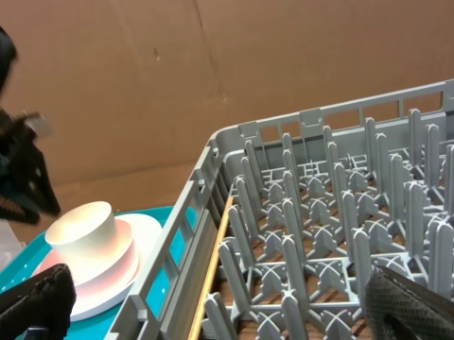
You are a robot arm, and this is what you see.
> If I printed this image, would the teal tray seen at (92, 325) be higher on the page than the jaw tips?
No.
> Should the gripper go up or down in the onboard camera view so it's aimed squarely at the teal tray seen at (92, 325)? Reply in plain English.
Nudge it down.
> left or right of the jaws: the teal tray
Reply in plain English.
For the teal tray, it's left.
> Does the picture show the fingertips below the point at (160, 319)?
No.
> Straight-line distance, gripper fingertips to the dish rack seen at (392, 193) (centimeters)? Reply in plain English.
Something like 29.3 cm.
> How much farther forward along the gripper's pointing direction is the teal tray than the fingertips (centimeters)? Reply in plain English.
Roughly 15.5 cm.
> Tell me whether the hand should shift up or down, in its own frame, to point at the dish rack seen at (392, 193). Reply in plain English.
It's down.
